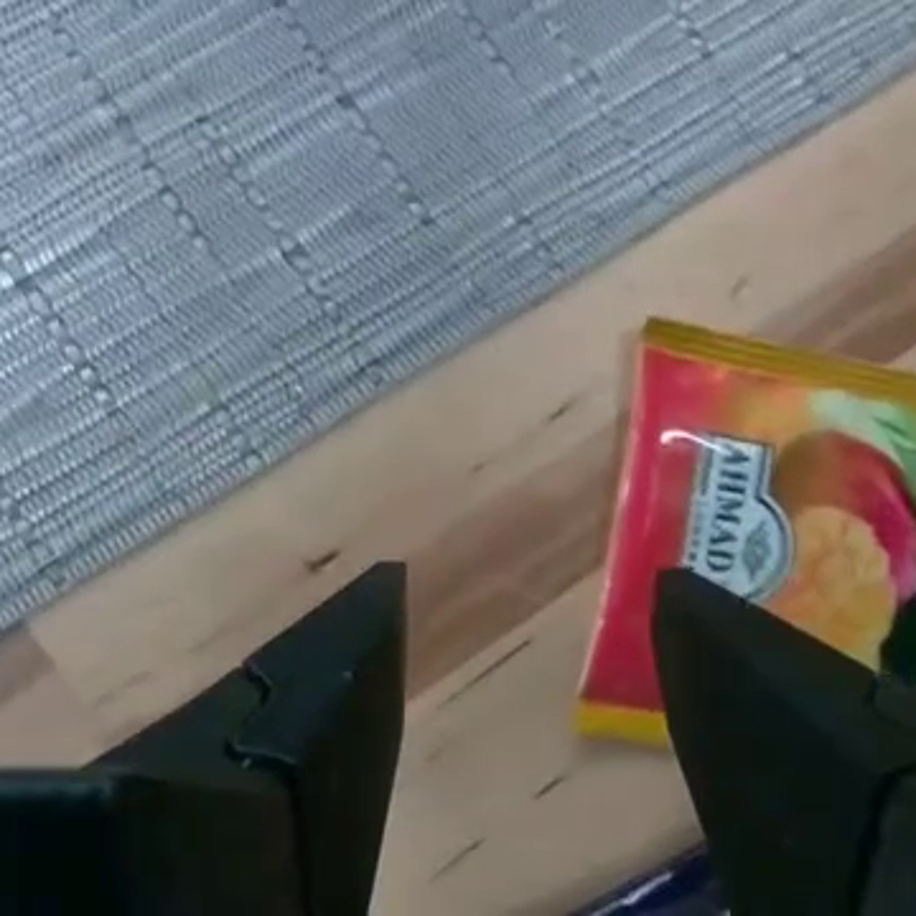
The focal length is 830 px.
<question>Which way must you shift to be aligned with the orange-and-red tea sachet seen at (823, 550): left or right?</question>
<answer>right</answer>
